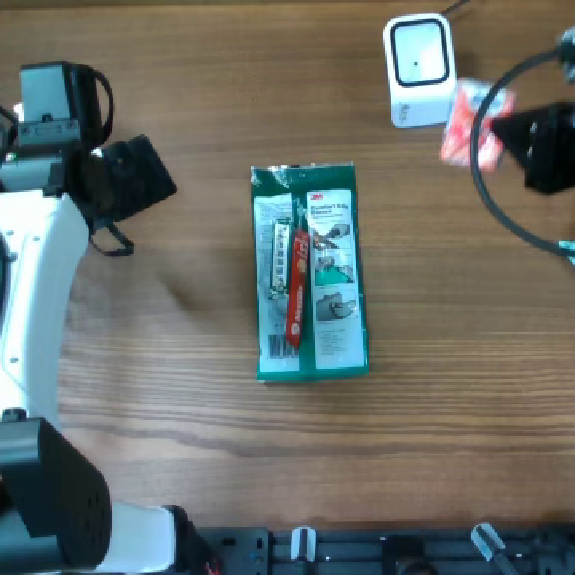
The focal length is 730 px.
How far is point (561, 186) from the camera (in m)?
0.609
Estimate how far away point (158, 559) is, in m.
0.651
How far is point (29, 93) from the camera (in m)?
0.583
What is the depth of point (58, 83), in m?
0.583
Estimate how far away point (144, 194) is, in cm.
72.0
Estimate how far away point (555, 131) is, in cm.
57.8
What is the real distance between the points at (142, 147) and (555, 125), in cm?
41.2
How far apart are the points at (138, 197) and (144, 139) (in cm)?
6.6
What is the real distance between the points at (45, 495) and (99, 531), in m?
0.069
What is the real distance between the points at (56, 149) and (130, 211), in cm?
18.3
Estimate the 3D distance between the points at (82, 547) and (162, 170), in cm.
40.8
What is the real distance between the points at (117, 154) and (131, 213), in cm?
5.9
